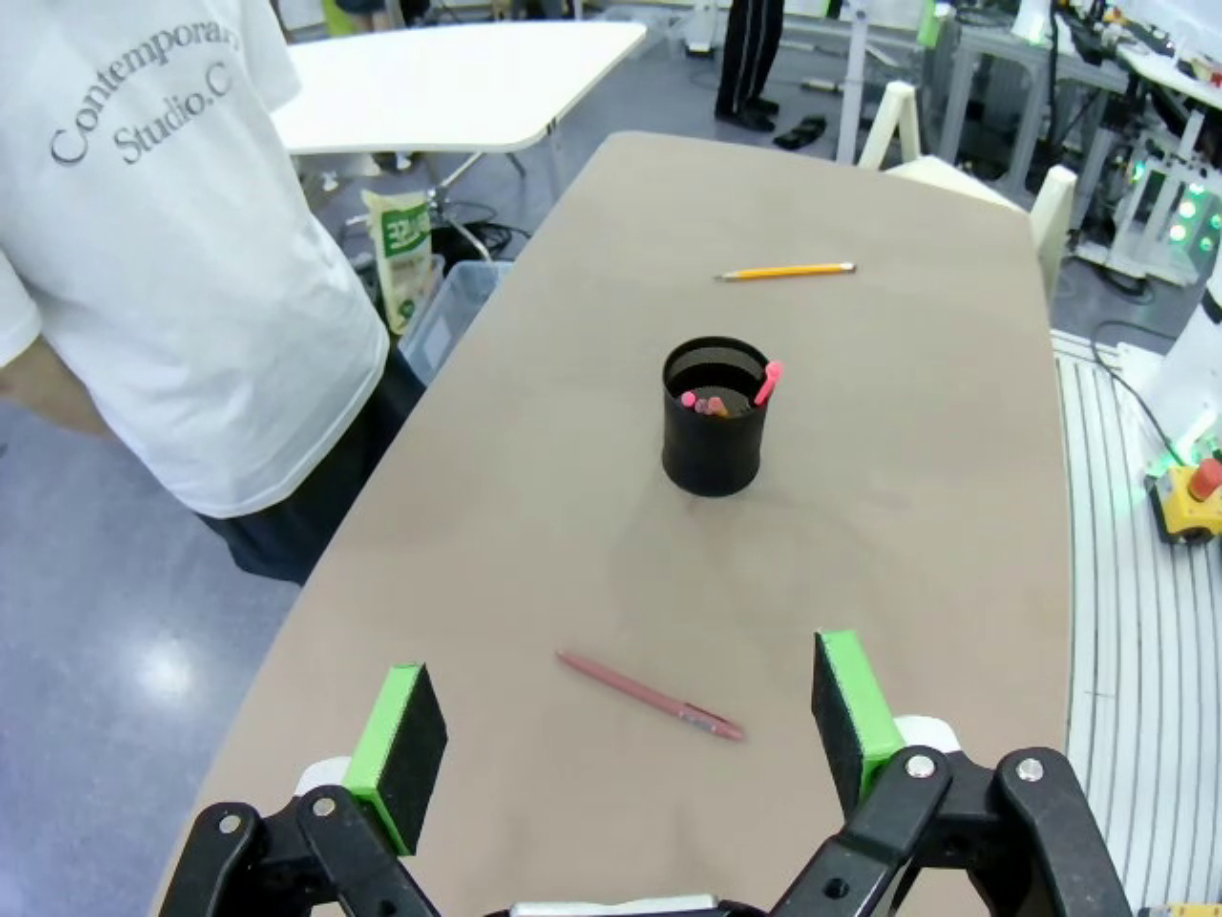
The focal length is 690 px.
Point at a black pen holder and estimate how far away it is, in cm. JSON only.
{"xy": [711, 453], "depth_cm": 51.3}
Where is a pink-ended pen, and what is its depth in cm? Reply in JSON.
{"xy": [587, 667], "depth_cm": 47.7}
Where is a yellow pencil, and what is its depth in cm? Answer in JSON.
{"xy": [799, 268], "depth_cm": 71.2}
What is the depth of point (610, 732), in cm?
45.1
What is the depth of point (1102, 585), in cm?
61.6
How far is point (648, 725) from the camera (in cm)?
45.2
